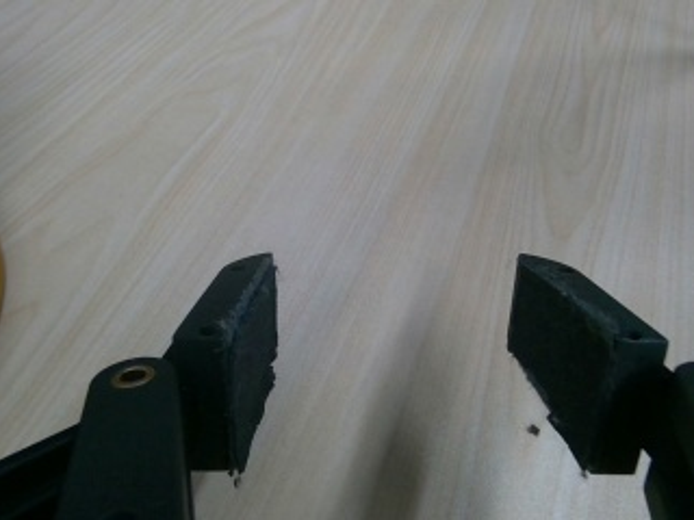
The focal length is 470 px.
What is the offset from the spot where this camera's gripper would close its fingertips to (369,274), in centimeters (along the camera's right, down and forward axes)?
(-0.4, -0.1, 5.7)

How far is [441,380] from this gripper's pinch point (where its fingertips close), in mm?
50

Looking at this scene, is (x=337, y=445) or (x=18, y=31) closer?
(x=337, y=445)

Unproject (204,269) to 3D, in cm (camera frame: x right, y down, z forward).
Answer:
(-5.1, 0.4, 17.0)

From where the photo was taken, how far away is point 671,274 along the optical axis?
170mm

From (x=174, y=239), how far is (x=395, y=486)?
4.58 inches

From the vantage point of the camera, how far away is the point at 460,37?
25.8 centimetres

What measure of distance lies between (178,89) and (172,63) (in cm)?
2.3

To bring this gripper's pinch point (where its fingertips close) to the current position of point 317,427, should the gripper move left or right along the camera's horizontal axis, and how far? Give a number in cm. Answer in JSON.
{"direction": "left", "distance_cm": 2.0}

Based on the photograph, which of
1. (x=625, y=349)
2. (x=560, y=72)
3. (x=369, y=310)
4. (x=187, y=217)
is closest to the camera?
(x=625, y=349)

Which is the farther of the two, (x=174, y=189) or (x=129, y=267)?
(x=174, y=189)

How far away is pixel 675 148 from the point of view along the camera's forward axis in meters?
0.209

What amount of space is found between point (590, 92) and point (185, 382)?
0.239 metres

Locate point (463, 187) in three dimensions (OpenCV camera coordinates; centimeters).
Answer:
(4.8, -3.0, 19.4)

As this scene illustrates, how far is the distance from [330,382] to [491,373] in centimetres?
5.1

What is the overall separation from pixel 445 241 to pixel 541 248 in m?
0.036

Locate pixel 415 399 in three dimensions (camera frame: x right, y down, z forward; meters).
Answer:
(0.021, 0.043, 0.143)

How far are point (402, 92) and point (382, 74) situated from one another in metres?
0.017

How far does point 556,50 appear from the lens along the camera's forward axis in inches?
9.91

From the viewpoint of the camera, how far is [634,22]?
27.0 cm

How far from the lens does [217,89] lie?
0.756 ft

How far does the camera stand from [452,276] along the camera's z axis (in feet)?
0.555

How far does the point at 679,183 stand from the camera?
197mm

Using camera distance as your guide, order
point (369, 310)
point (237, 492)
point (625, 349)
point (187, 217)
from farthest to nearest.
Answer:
point (187, 217), point (369, 310), point (237, 492), point (625, 349)

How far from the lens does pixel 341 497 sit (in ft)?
0.421

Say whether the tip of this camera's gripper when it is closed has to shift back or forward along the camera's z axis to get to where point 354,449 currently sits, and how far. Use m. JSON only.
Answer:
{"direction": "forward", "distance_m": 0.023}

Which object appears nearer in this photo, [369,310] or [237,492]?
[237,492]
